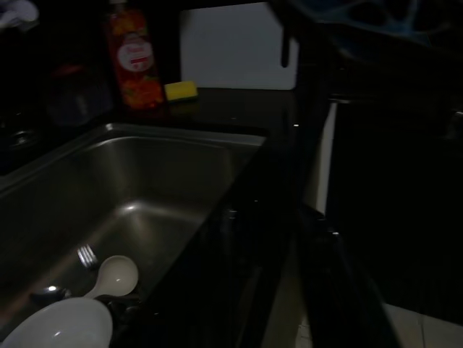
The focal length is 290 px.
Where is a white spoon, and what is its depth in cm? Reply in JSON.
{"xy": [116, 274], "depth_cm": 50.8}
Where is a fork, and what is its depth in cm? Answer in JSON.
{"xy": [87, 255], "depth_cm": 55.3}
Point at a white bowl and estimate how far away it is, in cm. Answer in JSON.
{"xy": [58, 326], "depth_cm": 43.9}
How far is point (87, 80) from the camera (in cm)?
60.0
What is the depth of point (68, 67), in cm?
58.6
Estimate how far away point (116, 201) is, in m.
0.633
